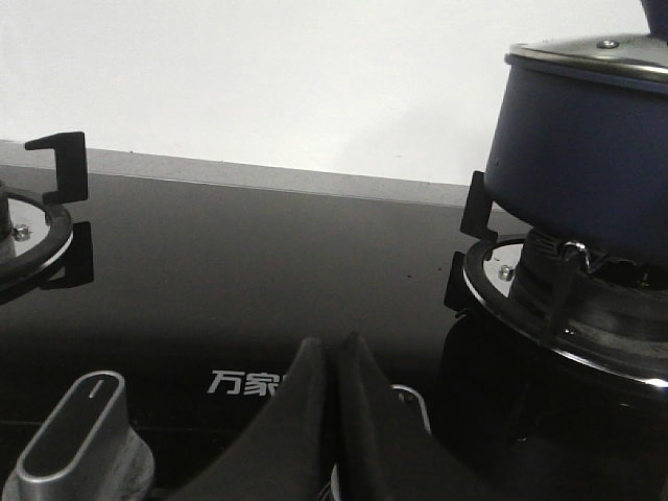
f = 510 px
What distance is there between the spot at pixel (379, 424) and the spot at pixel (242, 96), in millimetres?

487 mm

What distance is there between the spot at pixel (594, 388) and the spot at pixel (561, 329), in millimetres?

36 mm

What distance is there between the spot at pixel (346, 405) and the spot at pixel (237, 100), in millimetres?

476 mm

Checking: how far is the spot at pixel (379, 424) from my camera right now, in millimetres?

79 mm

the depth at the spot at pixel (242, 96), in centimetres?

52.6 cm

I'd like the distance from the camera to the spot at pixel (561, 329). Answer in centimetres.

28.7 cm

